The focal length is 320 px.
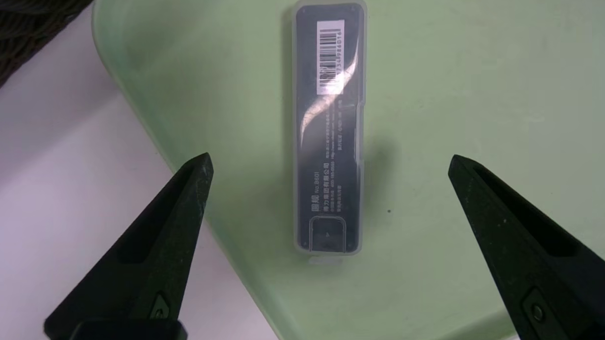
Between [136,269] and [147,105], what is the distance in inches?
5.39

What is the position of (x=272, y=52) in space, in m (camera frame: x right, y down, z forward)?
(-0.016, -0.062, 0.170)

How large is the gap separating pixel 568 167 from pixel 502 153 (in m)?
0.03

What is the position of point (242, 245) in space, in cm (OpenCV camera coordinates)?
(-3.5, 4.4, 18.6)

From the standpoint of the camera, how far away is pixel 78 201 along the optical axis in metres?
0.20

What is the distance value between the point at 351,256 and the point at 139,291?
12.9cm

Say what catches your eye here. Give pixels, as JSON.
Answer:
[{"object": "clear case", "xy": [328, 125]}]

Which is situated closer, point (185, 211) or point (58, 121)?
point (185, 211)

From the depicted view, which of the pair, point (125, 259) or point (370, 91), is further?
point (370, 91)

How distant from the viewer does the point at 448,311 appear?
174 mm

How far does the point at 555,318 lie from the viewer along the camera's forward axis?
6.9 centimetres

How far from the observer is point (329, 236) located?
16.3 cm

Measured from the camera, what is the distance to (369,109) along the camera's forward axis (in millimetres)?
167

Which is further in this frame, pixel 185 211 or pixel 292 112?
pixel 292 112

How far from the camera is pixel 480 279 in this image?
0.17m

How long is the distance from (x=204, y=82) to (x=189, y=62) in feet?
0.04

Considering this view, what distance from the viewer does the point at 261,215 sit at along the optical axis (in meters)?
0.18

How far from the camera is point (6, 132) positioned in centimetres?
20.2
